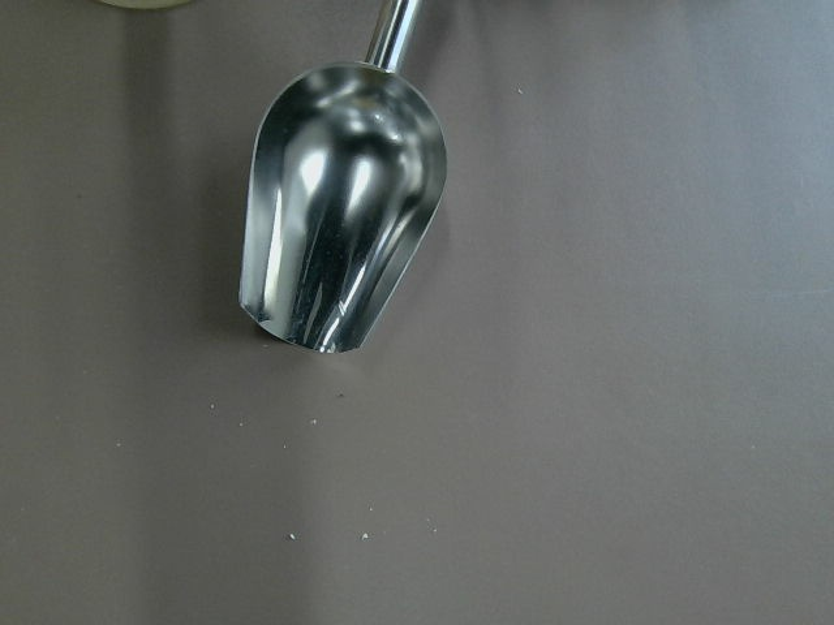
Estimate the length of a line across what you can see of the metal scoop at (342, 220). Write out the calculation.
True size ≈ 14.6 cm
Endpoints: (328, 351), (360, 63)
Size in the image = √((360 - 328)² + (351 - 63)²) = 290 px
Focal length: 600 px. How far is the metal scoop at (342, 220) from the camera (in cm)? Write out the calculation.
Distance = focal length × true size / size in the image = 600 × 14.6 / 290 = 30.2 cm
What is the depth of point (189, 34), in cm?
34.2
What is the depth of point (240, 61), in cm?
34.2
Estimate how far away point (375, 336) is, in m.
0.337
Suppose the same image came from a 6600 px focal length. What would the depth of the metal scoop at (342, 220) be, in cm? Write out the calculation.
Distance = focal length × true size / size in the image = 6600 × 14.6 / 290 = 332.3 cm
